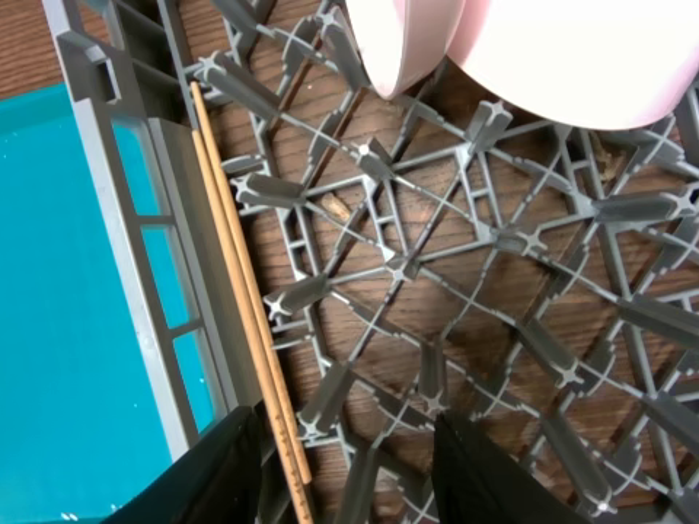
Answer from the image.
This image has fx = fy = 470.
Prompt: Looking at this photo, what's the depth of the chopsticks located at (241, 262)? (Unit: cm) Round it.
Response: Its depth is about 27 cm.

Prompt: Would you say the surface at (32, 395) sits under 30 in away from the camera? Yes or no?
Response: yes

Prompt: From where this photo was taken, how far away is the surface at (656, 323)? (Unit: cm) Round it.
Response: 21 cm from the camera.

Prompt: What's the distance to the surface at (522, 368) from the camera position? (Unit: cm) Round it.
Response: The surface at (522, 368) sits about 27 cm away.

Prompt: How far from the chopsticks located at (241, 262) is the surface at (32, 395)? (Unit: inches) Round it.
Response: I'd say 8 in.

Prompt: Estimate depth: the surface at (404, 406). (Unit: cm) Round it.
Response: Close to 28 cm.

